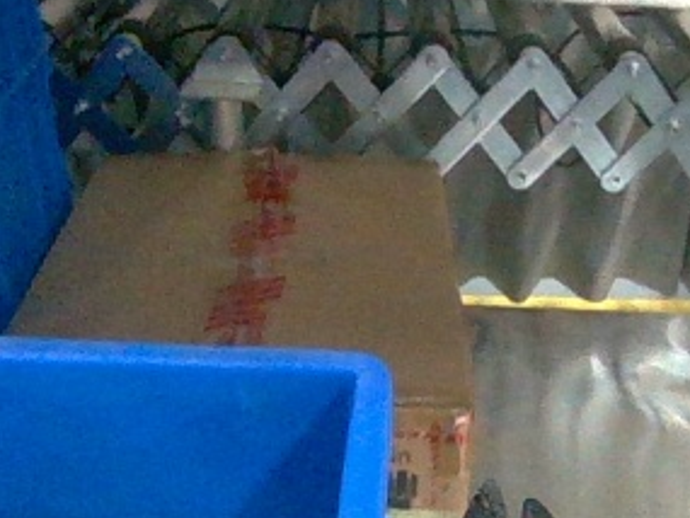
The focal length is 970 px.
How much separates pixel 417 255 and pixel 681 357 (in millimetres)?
361

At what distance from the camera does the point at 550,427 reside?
0.987 metres

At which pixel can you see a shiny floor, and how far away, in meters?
(637,432), 0.976 meters

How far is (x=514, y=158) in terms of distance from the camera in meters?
1.148

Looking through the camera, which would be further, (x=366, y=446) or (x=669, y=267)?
(x=669, y=267)

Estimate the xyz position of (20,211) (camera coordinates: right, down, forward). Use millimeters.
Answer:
(-295, -42, 910)

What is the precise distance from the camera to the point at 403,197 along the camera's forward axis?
102.8 centimetres

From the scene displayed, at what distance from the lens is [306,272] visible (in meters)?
0.895

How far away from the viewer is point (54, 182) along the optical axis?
1.026 m

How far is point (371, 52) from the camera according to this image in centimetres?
116.8

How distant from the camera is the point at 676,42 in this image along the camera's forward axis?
45.25 inches

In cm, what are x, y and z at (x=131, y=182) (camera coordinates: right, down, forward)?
(-22.5, -8.0, 105.4)

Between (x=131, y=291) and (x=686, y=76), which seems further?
(x=686, y=76)

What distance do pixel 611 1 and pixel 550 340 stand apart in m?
0.438

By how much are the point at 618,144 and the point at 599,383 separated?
306 millimetres

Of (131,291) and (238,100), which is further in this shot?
(238,100)

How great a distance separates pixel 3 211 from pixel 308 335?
11.38 inches

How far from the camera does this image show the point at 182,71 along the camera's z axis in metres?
1.144
